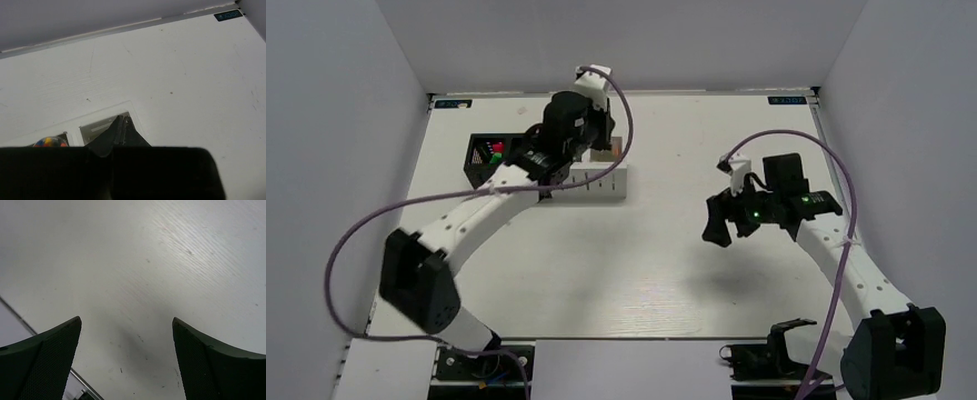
The open white cube at column 103, row 111 lies roughly 10 centimeters from the fingertips.
